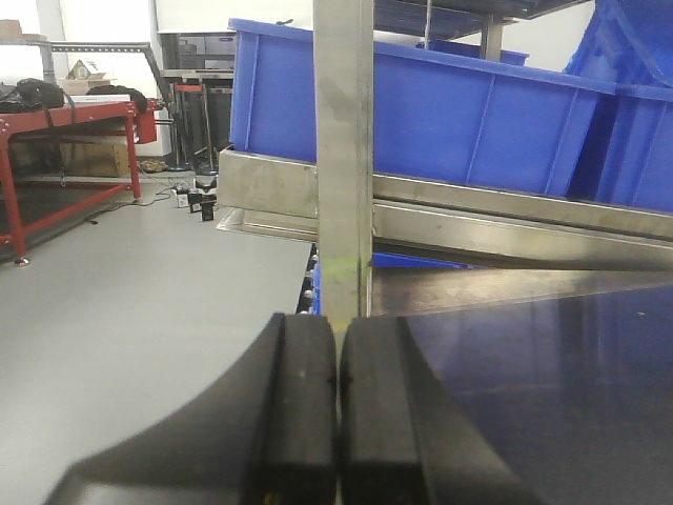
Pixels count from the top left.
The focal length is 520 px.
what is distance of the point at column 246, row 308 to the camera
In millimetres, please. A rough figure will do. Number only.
2175
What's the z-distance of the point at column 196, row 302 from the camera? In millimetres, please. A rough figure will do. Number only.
2227
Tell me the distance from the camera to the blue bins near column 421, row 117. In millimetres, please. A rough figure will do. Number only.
661
